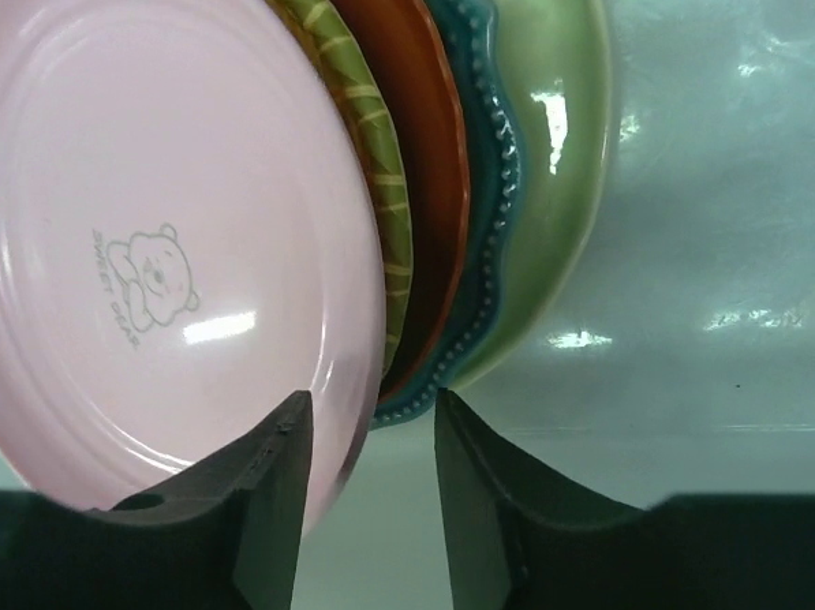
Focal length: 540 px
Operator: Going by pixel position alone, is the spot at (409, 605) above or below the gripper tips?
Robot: below
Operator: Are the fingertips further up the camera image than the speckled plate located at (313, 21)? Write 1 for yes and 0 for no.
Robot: 0
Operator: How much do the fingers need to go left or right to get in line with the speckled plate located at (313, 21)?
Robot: left 0.5 in
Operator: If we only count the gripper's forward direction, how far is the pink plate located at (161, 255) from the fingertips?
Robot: 1.8 in
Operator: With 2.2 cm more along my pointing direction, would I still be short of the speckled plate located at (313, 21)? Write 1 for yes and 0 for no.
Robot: 1
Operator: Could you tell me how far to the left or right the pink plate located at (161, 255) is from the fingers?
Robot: left 2.6 in
